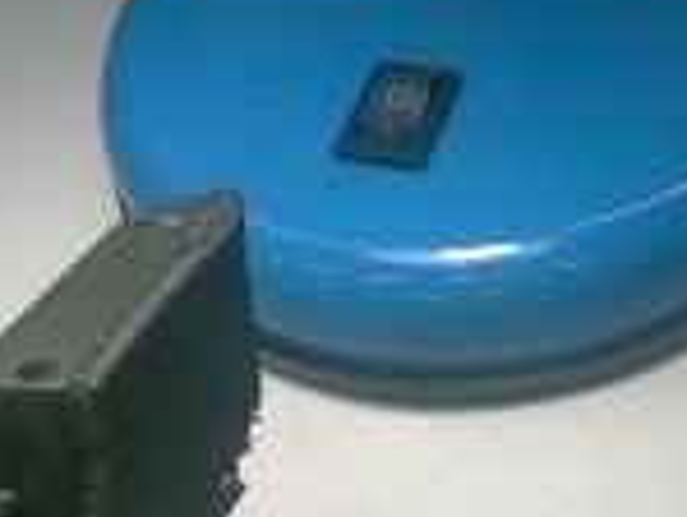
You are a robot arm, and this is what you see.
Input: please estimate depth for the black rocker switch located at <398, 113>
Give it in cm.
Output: ~15.9 cm.
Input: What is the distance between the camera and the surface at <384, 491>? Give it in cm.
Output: ~14.8 cm.
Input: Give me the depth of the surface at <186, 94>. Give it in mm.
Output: ~176 mm.
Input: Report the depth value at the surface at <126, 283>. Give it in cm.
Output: ~8.4 cm.
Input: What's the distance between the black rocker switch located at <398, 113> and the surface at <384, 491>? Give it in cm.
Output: ~5.8 cm.
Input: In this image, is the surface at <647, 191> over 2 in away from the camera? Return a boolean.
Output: True
